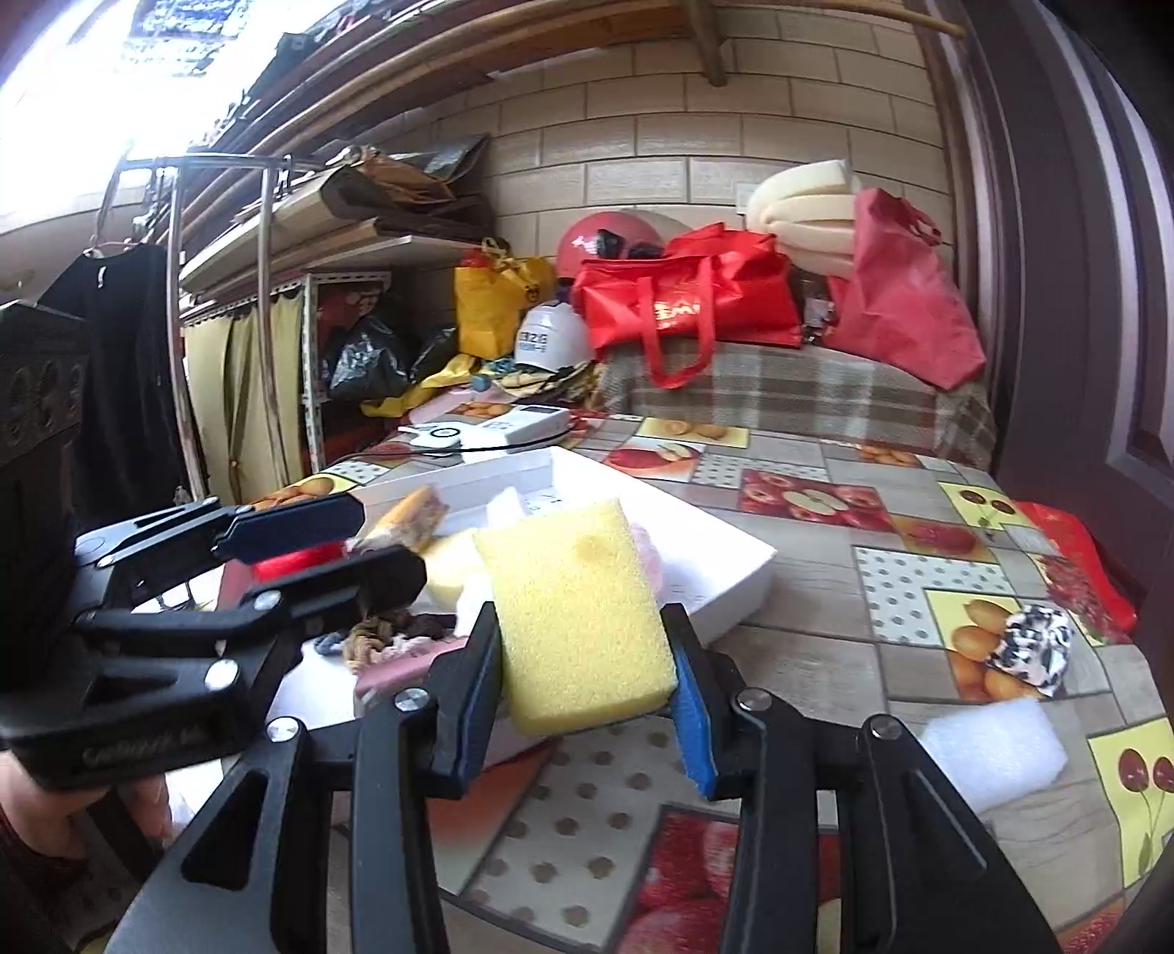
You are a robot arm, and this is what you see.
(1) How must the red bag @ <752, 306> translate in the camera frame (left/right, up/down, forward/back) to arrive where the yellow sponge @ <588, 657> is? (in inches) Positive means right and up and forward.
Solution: (-11.0, -13.9, -22.2)
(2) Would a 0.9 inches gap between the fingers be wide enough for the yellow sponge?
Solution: no
